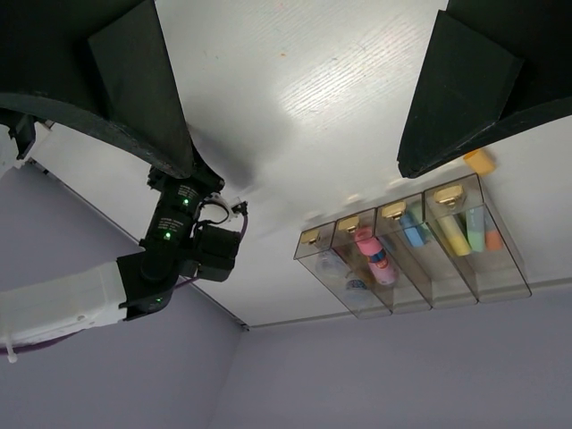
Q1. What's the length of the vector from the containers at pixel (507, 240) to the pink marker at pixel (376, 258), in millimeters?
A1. around 196 mm

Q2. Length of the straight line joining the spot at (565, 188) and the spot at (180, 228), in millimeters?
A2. around 511 mm

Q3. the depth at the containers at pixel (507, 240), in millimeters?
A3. around 508 mm

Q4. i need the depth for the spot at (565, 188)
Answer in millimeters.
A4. around 458 mm

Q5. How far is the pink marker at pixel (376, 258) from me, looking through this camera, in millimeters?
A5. around 603 mm

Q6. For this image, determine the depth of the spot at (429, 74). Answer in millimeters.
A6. around 120 mm

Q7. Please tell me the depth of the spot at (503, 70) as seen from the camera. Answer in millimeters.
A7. around 80 mm

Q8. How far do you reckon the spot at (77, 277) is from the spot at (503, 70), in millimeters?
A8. around 416 mm

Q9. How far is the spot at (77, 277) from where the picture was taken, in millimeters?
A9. around 375 mm

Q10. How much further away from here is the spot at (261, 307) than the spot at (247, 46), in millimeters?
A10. around 478 mm

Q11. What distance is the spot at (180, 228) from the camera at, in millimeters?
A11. around 456 mm

